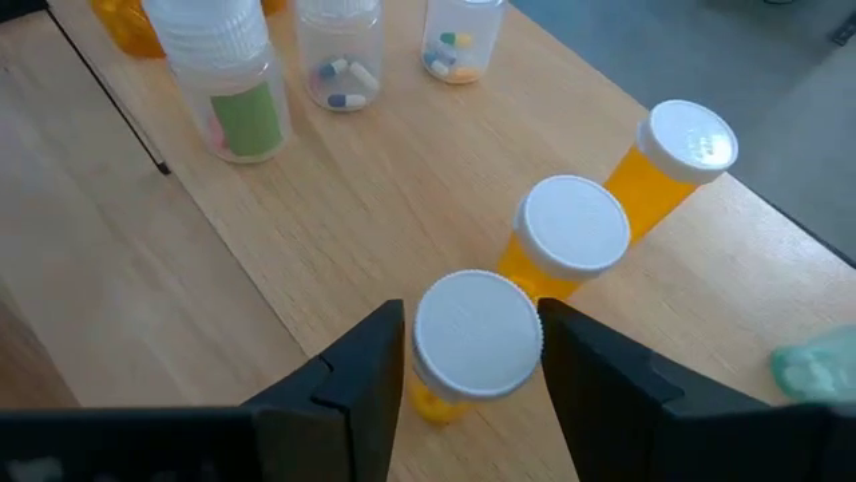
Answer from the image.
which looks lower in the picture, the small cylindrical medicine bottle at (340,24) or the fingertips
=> the fingertips
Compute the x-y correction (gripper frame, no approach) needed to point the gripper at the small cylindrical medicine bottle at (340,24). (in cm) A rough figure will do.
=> 5 cm to the left; 7 cm up
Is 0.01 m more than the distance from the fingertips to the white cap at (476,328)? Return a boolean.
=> false
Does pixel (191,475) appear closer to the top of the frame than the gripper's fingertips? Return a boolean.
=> false
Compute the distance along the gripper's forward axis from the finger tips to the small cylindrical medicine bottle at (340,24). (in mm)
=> approx. 80 mm
